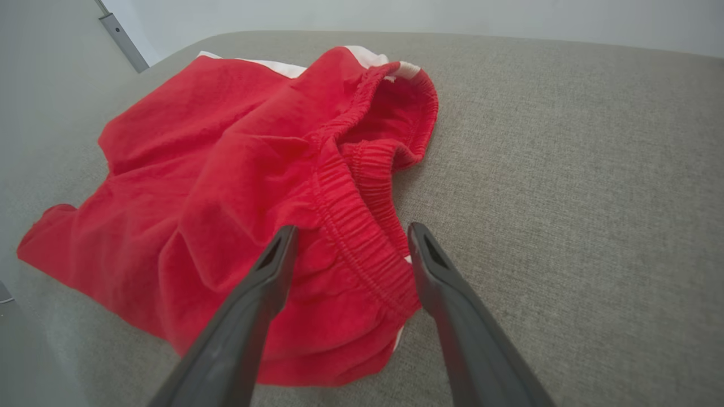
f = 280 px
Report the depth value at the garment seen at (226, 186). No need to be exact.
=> ~140 mm.
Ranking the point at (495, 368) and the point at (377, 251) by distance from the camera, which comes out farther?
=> The point at (377, 251).
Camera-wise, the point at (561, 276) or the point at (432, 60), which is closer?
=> The point at (561, 276).
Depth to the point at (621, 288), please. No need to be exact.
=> ~113 mm.
